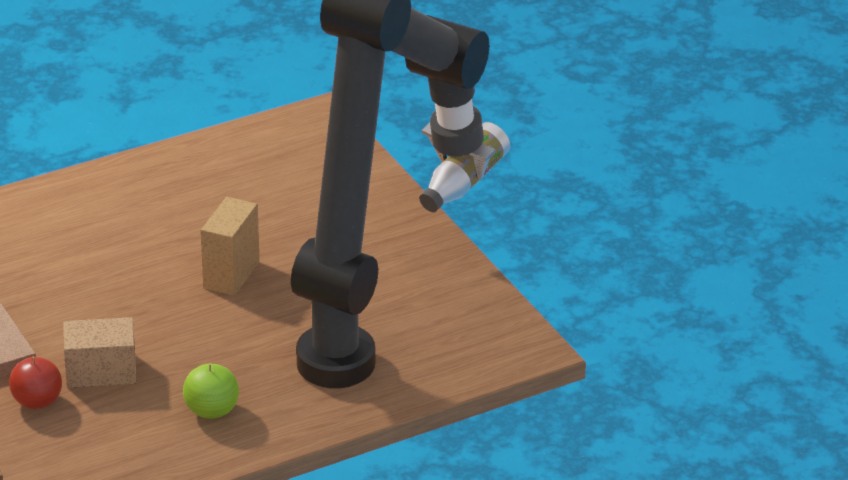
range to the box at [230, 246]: 3.8 m.
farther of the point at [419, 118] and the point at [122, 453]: The point at [419, 118].
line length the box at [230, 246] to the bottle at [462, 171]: 0.3 m.
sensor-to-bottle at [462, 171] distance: 3.9 m.
